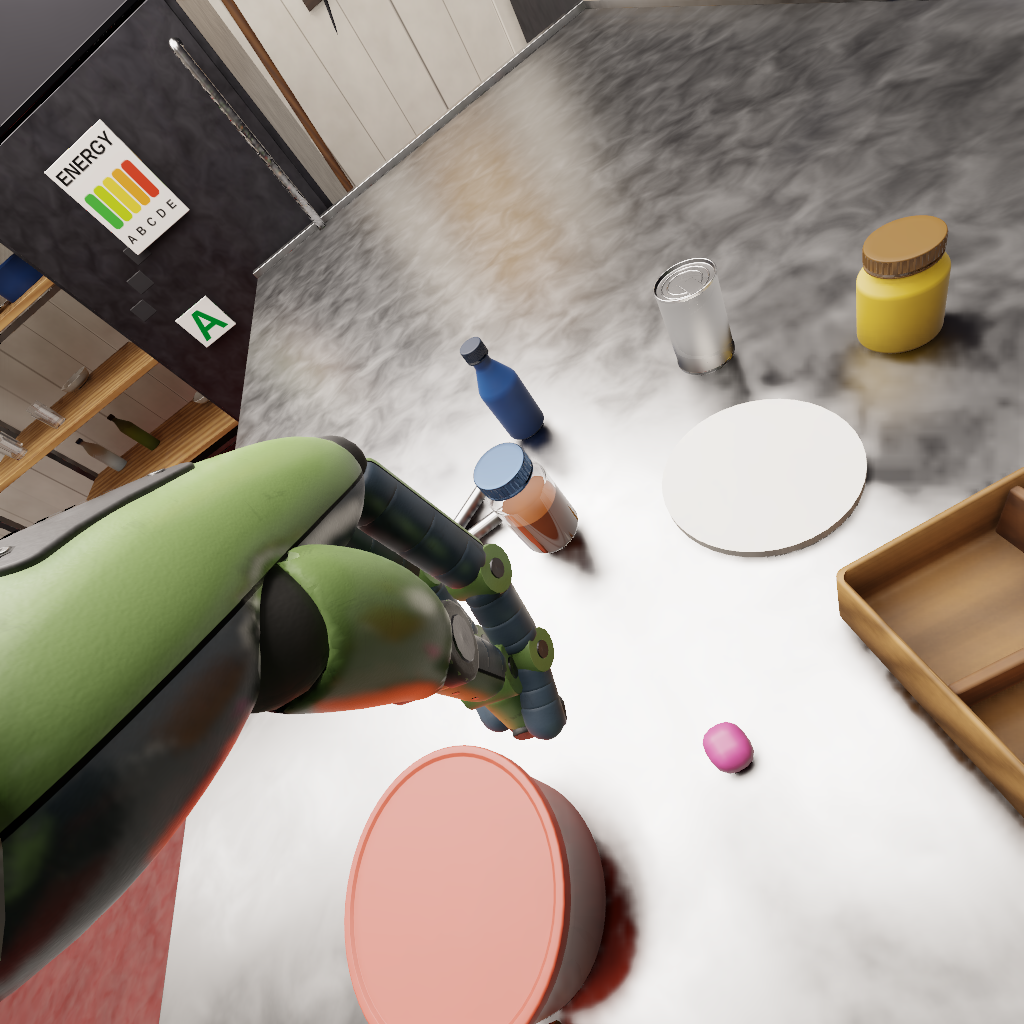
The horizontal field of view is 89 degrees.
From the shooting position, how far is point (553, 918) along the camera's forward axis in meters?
0.270

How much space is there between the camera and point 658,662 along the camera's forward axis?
39.9 centimetres

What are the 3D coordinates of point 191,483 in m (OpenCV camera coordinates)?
(-0.050, -0.004, 0.080)

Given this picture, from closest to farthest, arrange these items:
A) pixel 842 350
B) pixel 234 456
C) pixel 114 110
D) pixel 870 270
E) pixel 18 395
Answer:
pixel 234 456 → pixel 870 270 → pixel 842 350 → pixel 114 110 → pixel 18 395

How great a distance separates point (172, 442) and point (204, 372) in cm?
106.5

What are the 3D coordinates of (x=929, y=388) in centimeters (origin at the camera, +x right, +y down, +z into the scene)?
(33.0, -9.8, 40.9)

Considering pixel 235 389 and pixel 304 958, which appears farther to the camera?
pixel 235 389

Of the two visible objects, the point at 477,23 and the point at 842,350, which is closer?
the point at 842,350

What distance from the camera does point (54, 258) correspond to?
155.2 cm

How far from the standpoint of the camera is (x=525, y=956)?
0.268 metres

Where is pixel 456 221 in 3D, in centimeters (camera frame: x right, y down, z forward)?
(-11.8, -61.8, 110.0)

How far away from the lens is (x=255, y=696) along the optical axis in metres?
0.068

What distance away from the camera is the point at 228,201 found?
62.34 inches

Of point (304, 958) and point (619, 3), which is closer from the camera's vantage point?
point (304, 958)

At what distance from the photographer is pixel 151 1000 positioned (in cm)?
144.6

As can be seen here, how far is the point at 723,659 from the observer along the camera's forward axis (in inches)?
14.84

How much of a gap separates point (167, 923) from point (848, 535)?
6.994ft

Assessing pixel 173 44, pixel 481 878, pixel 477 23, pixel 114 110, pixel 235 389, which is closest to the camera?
pixel 481 878

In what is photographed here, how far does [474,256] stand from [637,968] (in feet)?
3.290

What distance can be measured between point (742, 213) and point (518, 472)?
0.488 m

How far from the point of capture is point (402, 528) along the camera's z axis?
0.447 feet

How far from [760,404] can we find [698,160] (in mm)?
509

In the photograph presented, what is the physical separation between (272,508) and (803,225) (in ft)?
2.266
